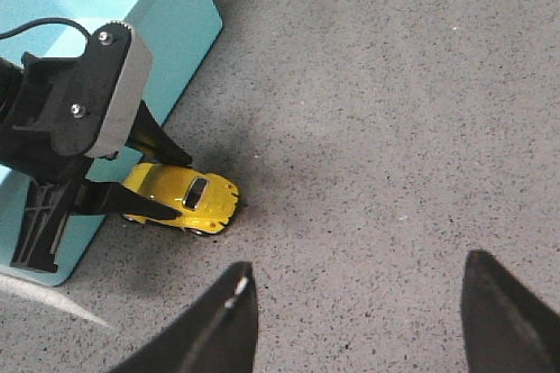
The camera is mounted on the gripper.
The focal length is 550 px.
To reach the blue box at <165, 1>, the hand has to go left.
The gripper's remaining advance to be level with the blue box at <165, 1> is 0.401 metres.
